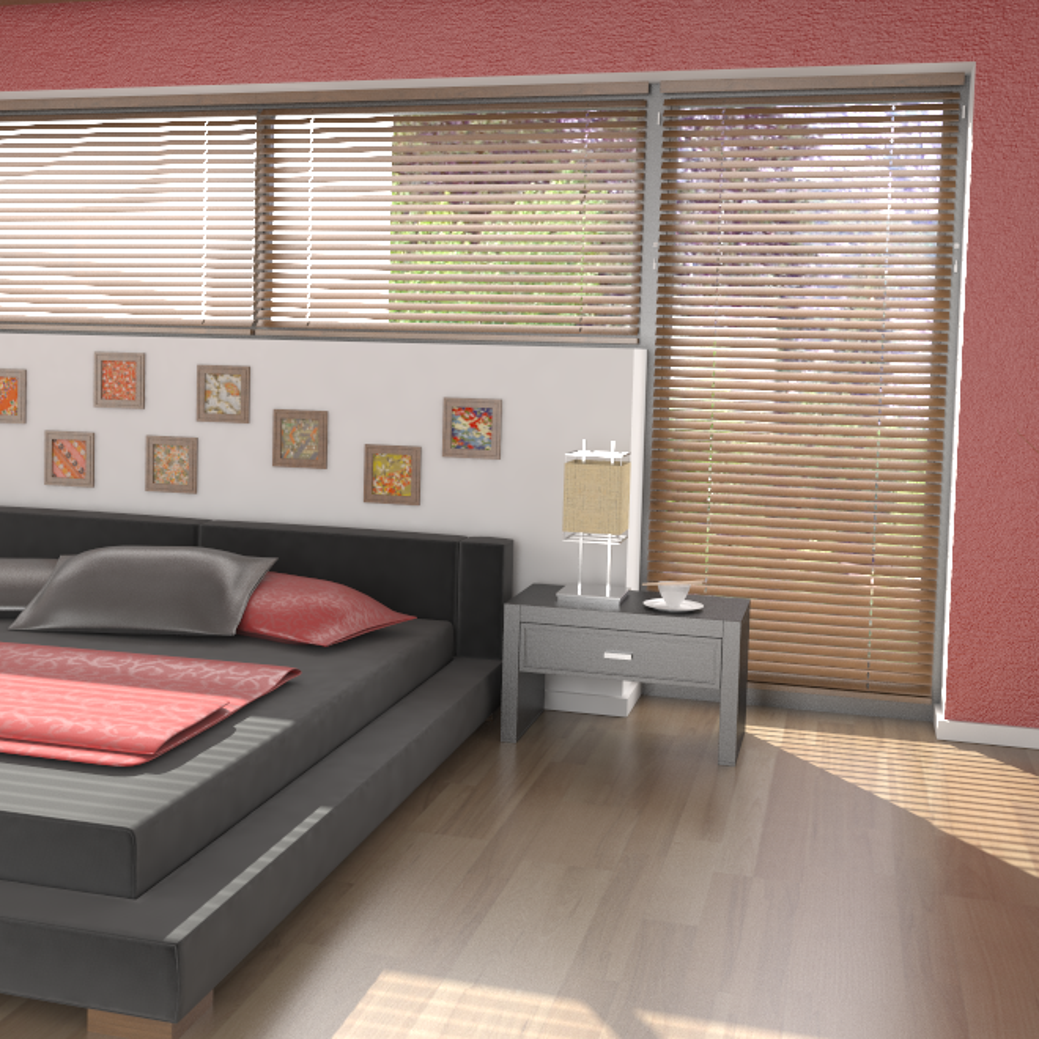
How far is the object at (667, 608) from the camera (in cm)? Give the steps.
Endpoints: (643, 604), (704, 607)
Physical span ≈ 18.3 cm
Apparent span = √((704 − 643)² + (607 − 604)²) = 61 px
Focal length ≈ 1400 px
Depth = focal length × physical span / apparent span = 1400 × 18.3 / 61 = 420.0 cm
